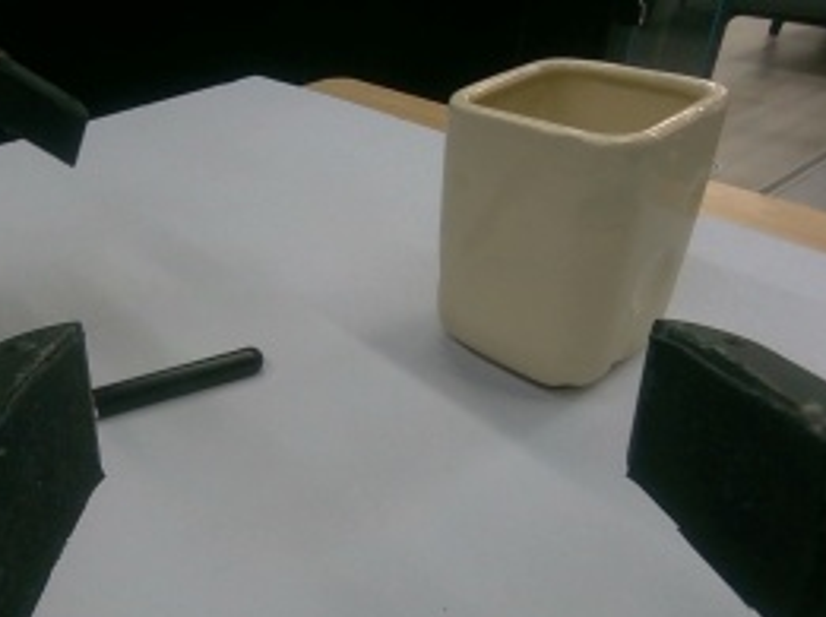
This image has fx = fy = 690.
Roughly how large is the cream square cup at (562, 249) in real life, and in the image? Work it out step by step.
Real size ≈ 13.3 cm
Edge pixels: (540, 380), (595, 62)
Size in the image = √((595 − 540)² + (380 − 62)²) = 323 px
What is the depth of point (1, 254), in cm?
40.9
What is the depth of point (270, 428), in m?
0.28
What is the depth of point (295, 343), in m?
0.33
